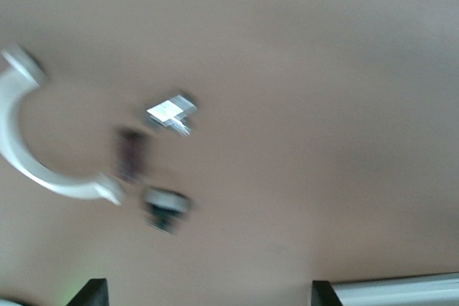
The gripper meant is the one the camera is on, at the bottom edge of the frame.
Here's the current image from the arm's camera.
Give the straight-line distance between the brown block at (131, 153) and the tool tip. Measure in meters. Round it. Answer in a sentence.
From the fingertips, the distance to the brown block at (131, 153) comes to 0.29 m.
